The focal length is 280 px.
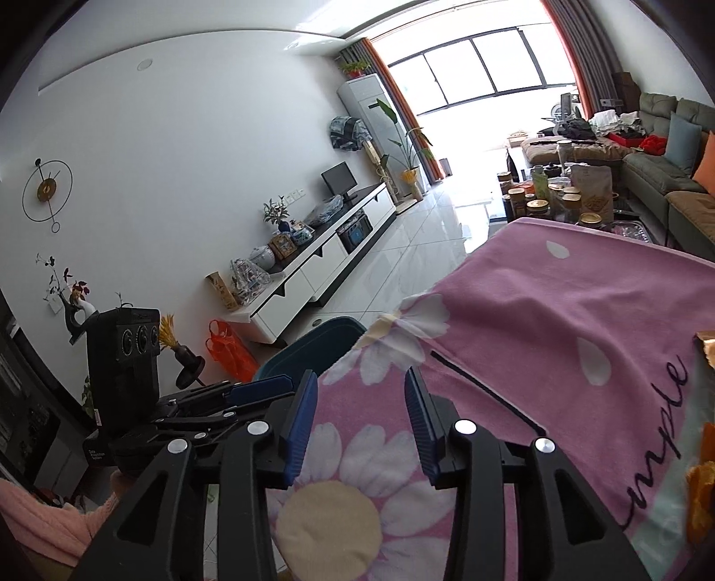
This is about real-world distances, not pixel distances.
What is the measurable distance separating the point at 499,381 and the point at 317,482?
15.2cm

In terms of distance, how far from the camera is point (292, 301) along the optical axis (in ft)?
5.870

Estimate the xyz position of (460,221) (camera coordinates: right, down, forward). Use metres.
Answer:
(0.849, -0.747, 2.146)

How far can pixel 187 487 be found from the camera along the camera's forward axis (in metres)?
0.051

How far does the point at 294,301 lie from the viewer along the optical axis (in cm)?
179.6

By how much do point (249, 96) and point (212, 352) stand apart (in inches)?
86.61

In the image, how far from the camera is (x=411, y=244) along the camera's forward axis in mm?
2165

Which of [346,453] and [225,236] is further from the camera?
[225,236]

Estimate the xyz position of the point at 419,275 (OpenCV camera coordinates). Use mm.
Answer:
(386, -218, 1760)

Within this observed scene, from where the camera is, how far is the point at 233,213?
70.03 inches

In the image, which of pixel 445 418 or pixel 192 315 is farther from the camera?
pixel 192 315

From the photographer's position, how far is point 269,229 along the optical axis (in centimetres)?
202.8

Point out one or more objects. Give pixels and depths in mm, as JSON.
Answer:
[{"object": "white TV cabinet", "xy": [322, 259], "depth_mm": 1990}, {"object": "orange bag", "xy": [228, 352], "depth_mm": 1513}]

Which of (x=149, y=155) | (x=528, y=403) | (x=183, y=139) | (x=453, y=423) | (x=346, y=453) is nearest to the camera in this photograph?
(x=453, y=423)

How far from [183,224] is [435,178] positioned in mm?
3037

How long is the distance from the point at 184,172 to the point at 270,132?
3.029ft

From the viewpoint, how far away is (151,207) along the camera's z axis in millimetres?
1302

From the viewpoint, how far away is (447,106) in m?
3.438
